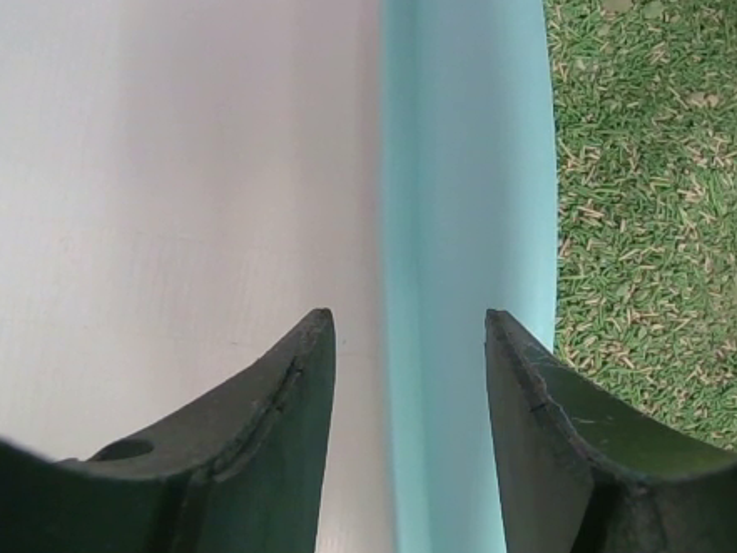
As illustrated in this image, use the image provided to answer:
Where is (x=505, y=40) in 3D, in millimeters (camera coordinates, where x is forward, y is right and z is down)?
(192, 42, -72)

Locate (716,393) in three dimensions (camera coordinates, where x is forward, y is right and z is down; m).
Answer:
(0.343, 0.190, 0.064)

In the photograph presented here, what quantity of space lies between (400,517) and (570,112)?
8.88 inches

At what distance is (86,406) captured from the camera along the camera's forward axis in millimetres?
311

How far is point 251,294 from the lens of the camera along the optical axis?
0.324 meters

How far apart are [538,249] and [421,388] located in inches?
3.03

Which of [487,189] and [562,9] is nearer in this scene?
[487,189]

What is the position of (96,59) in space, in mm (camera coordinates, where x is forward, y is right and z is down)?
(322, -133, -107)

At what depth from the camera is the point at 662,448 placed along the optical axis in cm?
7.1

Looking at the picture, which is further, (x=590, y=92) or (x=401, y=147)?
(x=590, y=92)

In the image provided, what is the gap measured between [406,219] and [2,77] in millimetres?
214

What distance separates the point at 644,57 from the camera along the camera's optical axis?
35.0 cm

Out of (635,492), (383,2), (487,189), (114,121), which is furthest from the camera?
(114,121)

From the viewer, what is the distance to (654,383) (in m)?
0.340

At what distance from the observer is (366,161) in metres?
0.337

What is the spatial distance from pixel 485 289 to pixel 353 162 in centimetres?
15.4

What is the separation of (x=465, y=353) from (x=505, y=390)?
0.332ft

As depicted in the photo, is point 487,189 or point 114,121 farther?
point 114,121

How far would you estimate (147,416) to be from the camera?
1.030ft

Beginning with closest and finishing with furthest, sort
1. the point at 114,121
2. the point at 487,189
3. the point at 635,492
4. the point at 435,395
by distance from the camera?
the point at 635,492 → the point at 487,189 → the point at 435,395 → the point at 114,121

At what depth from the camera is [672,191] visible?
0.345 metres

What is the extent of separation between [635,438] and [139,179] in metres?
0.291

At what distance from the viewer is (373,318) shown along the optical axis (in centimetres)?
33.1
